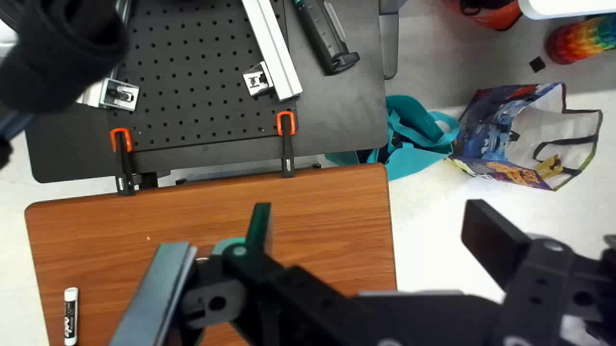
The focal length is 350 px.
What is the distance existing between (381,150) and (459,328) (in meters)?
1.055

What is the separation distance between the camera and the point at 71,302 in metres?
0.562

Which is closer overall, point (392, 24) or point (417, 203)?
point (392, 24)

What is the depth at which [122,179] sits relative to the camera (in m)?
0.546

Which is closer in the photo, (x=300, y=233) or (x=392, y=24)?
(x=300, y=233)

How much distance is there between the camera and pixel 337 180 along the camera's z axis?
58.7 centimetres

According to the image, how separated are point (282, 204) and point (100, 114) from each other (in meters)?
0.329

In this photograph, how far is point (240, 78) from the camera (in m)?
0.573

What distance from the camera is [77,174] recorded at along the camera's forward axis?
0.581m

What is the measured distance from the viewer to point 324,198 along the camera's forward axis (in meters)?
0.588

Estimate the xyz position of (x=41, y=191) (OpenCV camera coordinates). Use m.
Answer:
(-0.951, 0.064, 1.263)

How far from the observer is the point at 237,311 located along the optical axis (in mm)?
106

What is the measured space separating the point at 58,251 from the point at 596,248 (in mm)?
1774

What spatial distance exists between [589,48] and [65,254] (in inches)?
61.36

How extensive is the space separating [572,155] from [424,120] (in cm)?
45.0

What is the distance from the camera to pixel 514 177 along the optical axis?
1.055m

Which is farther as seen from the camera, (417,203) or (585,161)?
(417,203)

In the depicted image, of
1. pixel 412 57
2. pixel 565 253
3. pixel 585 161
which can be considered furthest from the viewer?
pixel 412 57

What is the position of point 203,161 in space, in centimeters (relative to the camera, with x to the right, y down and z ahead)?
(-17.4, -2.0, 59.0)

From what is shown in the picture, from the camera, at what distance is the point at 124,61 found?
1.844ft

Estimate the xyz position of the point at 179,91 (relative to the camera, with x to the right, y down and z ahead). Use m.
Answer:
(-0.205, -0.134, 0.569)

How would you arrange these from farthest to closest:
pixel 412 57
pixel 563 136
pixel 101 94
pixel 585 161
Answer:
pixel 412 57, pixel 563 136, pixel 585 161, pixel 101 94

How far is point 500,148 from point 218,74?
0.819 metres
